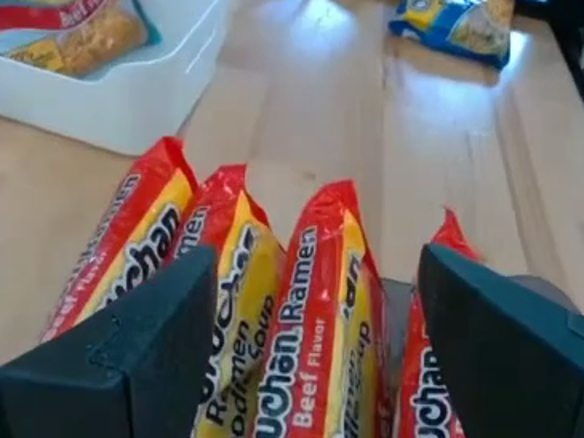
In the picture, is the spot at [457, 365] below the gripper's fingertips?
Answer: yes
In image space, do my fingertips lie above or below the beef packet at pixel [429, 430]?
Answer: above
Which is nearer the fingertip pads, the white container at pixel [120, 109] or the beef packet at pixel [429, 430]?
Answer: beef packet
